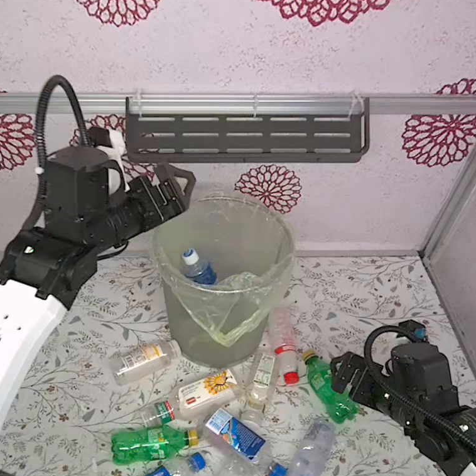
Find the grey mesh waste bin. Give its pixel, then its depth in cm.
(186, 340), 100.1 cm
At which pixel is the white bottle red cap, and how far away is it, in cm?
(282, 319), 103.9 cm
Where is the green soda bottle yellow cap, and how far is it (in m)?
(160, 441), 0.853 m
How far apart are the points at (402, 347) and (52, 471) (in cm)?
64.9
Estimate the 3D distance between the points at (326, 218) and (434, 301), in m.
0.333
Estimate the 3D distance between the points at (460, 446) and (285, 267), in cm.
41.0
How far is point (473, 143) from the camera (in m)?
1.041
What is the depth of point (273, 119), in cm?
96.3
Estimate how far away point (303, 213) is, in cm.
119.8
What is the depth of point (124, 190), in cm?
60.6
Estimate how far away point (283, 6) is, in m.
0.828
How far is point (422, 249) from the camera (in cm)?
126.1
